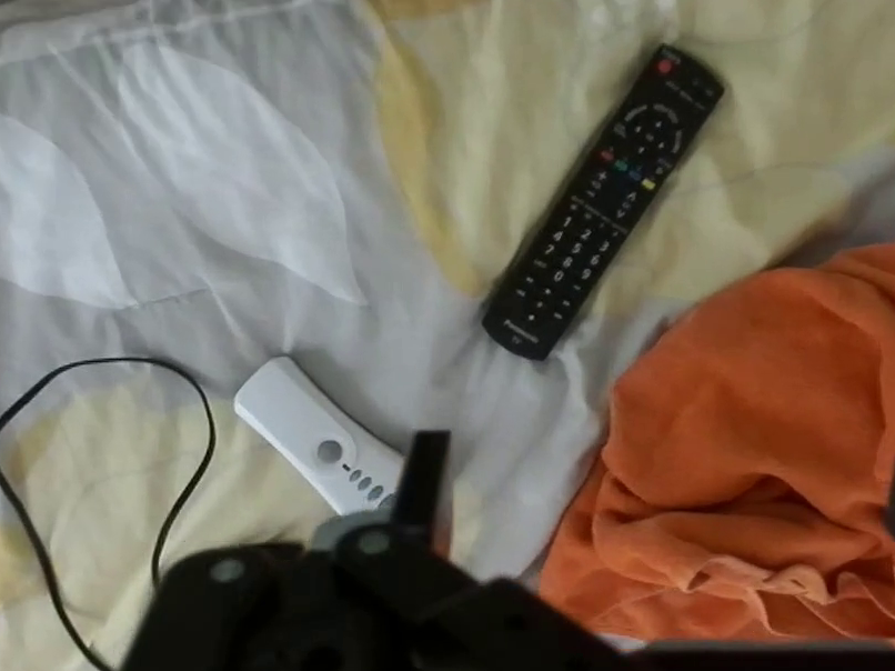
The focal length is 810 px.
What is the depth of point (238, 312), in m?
0.521
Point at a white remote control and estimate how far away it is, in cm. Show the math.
Position in the image: (344, 460)
Edges: (297, 468), (345, 413)
Span in the image = √((345 − 297)² + (468 − 413)²) = 73 px
Physical span ≈ 4.6 cm
Distance from the camera = focal length × physical span ÷ span in the image = 810 × 4.6 ÷ 73 = 51.0 cm
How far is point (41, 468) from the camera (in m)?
0.533
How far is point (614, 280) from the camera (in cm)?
53.8
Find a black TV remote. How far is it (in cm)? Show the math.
Position in the image: (625, 166)
Edges: (504, 346), (696, 61)
Span in the image = √((696 − 504)² + (346 − 61)²) = 344 px
Physical span ≈ 21.1 cm
Distance from the camera = focal length × physical span ÷ span in the image = 810 × 21.1 ÷ 344 = 49.7 cm
